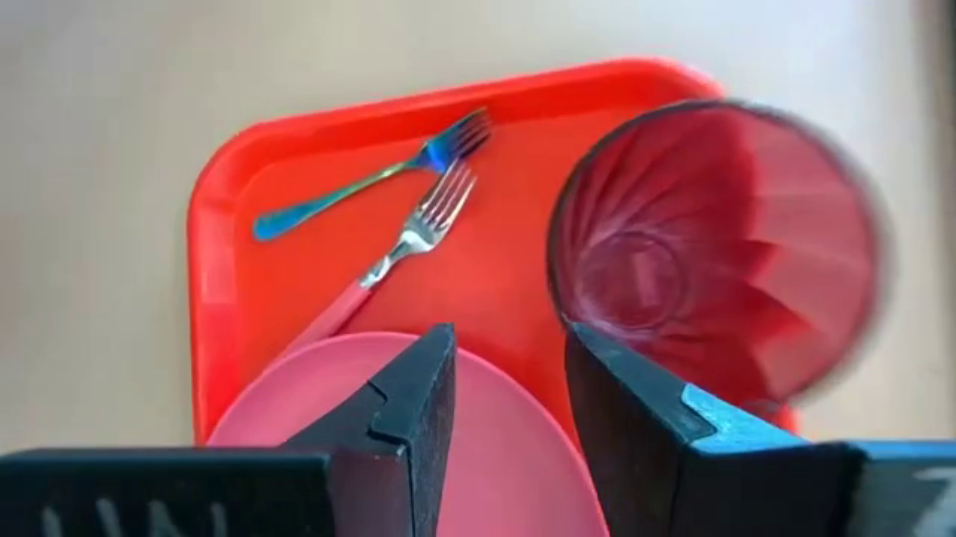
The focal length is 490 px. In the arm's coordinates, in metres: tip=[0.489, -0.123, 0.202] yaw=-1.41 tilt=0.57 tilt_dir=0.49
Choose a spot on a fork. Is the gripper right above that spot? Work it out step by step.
Fork: at (456, 142)
Going straight down, the gripper lands at: (555, 352)
Offset right in the picture ~ -0.058 m
Offset up in the picture ~ 0.133 m
Picture right, in the arm's axes = (cos(yaw), sin(yaw)) = (cos(-1.41), sin(-1.41)) = (0.160, -0.987)
Picture up, in the arm's axes = (-sin(yaw), cos(yaw)) = (0.987, 0.160)
Move = offset right * picture right + offset up * picture up = -0.058 * (0.160, -0.987) + 0.133 * (0.987, 0.160) = (0.122, 0.079) m
New position = tip + move = (0.489, -0.123) + (0.122, 0.079) = (0.611, -0.044) m
Distance to move = sqrt(0.122**2 + 0.079**2) = 0.145 m
Lined up (within 0.02 m)? 0.145 >= 0.02, so no
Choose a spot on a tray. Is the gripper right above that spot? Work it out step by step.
Tray: at (263, 285)
Going straight down, the gripper lands at: (555, 352)
Offset right in the picture ~ -0.200 m
Offset up in the picture ~ 0.047 m
Picture right, in the arm's axes = (cos(yaw), sin(yaw)) = (cos(-1.41), sin(-1.41)) = (0.160, -0.987)
Picture up, in the arm's axes = (-sin(yaw), cos(yaw)) = (0.987, 0.160)
Move = offset right * picture right + offset up * picture up = -0.200 * (0.160, -0.987) + 0.047 * (0.987, 0.160) = (0.014, 0.205) m
New position = tip + move = (0.489, -0.123) + (0.014, 0.205) = (0.503, 0.082) m
Distance to move = sqrt(0.014**2 + 0.205**2) = 0.205 m
Lined up (within 0.02 m)? 0.205 >= 0.02, so no
